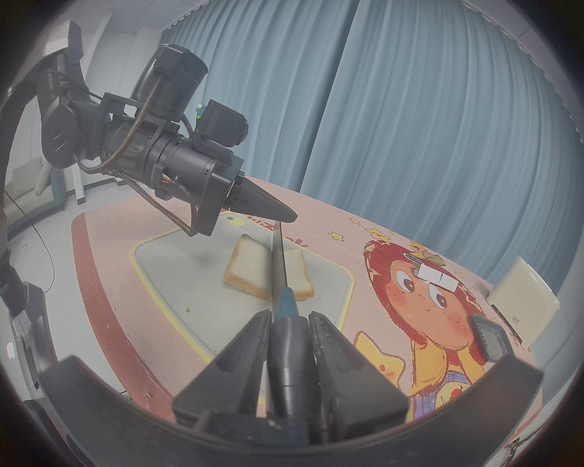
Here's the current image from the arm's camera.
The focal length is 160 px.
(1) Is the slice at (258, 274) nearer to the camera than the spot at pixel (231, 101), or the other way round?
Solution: the slice at (258, 274)
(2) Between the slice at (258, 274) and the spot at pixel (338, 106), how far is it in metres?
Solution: roughly 1.066 meters
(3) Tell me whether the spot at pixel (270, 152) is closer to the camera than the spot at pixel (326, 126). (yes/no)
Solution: no
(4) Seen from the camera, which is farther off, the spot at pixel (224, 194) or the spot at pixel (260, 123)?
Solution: the spot at pixel (260, 123)
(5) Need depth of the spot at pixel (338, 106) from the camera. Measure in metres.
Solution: roughly 0.775 meters
